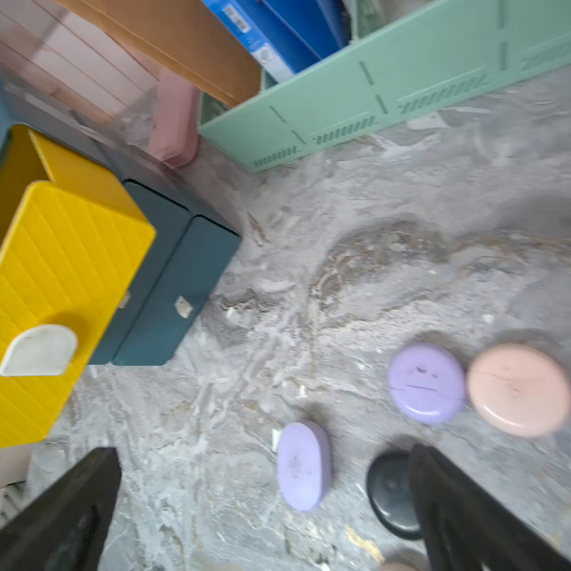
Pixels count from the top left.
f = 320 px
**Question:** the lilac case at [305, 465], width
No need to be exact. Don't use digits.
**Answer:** Forty-four millimetres

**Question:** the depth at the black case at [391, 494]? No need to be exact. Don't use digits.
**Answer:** Two hundred eleven millimetres

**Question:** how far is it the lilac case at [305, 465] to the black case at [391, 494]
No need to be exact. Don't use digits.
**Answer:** Sixty-two millimetres

